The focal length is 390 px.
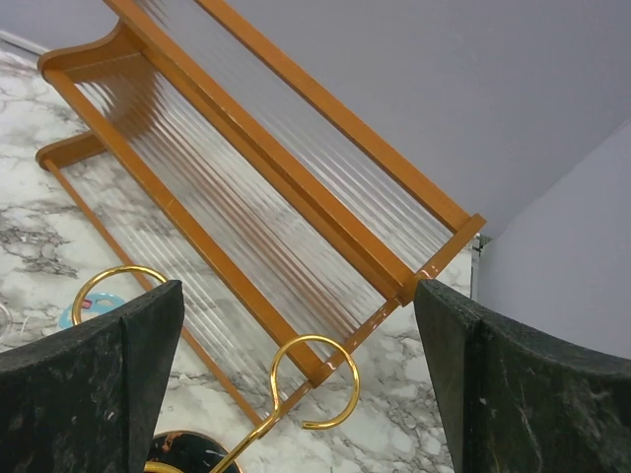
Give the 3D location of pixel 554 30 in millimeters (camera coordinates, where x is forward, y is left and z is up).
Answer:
(467, -289, 254)

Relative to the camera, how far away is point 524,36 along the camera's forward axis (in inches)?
18.98

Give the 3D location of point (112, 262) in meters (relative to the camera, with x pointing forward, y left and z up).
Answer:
(0.519, 0.275, -0.033)

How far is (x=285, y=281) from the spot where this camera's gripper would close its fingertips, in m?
0.428

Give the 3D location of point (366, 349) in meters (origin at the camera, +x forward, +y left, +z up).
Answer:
(0.554, -0.070, -0.159)

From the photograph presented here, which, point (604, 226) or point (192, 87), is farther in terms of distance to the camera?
point (604, 226)

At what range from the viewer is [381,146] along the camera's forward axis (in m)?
0.343

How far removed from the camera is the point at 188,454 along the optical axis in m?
0.408

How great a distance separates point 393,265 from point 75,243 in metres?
0.452

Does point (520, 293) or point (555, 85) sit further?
point (520, 293)

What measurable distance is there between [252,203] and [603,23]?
0.516 meters

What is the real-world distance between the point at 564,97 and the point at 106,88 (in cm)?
61.6

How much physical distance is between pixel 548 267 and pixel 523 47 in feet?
1.018

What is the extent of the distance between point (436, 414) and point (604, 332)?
232 millimetres

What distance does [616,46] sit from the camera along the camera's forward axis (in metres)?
0.463

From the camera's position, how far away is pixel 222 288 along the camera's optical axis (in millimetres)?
542

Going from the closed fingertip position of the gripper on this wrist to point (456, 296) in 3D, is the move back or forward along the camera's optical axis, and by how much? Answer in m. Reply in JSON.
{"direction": "back", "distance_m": 0.029}

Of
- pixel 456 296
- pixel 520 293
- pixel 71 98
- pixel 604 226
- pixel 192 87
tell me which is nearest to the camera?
pixel 456 296

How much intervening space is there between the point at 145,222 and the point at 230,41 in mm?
300

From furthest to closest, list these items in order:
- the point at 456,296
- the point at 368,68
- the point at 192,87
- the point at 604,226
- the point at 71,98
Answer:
the point at 368,68
the point at 604,226
the point at 71,98
the point at 192,87
the point at 456,296

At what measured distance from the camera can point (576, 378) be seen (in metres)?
0.059

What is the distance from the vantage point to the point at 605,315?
450 millimetres

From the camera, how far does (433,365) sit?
128 mm

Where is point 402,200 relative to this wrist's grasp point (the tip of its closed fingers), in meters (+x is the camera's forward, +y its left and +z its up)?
(0.177, -0.078, 0.050)

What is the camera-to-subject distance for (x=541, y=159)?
60.1 centimetres

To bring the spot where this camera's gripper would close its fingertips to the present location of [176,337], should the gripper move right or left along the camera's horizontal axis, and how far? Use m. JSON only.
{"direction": "left", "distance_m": 0.044}

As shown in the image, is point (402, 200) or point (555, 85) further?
point (555, 85)
